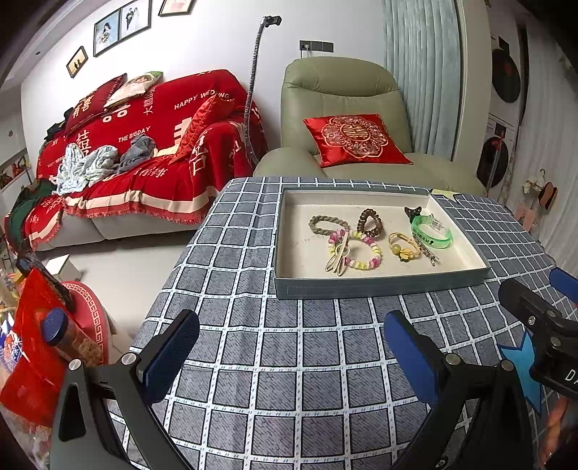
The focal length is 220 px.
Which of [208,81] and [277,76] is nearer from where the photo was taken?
[208,81]

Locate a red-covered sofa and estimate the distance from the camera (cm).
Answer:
[150, 176], 87.3 cm

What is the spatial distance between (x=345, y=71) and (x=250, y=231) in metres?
1.23

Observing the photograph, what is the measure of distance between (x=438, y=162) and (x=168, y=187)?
1245 millimetres

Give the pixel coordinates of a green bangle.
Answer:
(431,233)

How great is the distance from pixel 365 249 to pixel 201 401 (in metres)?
0.27

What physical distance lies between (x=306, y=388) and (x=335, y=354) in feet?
0.14

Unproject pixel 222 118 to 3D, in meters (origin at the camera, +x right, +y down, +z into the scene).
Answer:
(-0.340, -0.633, 0.931)

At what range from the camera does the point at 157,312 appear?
21.9cm

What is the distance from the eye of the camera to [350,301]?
23.5 centimetres

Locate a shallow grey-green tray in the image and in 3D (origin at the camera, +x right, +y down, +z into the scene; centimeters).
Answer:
(379, 289), at (9.5, 4.5, 22.6)

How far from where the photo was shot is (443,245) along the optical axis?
0.29m

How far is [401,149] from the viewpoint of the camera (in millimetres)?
1105

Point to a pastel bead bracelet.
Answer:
(361, 249)

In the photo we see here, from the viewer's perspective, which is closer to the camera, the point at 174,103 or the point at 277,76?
the point at 174,103

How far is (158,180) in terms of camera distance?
0.86 meters

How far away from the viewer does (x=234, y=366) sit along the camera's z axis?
18.1 cm

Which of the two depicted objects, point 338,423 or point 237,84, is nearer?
point 338,423

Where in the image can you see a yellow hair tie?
[405, 246]

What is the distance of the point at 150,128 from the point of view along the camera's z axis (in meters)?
1.16

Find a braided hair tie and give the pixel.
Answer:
(326, 224)

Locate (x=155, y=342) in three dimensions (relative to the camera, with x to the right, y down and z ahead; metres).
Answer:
(-0.056, 0.039, 0.074)

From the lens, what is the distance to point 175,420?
5.22 inches
